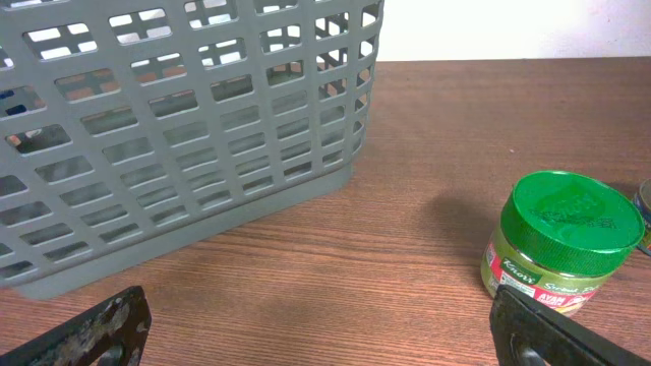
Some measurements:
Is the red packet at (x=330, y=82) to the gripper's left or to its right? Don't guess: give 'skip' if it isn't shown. skip
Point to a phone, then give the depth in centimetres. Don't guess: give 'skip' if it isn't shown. skip
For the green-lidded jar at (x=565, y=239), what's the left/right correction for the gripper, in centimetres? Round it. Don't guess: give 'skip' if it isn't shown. right 13
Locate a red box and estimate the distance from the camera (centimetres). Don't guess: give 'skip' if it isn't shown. skip
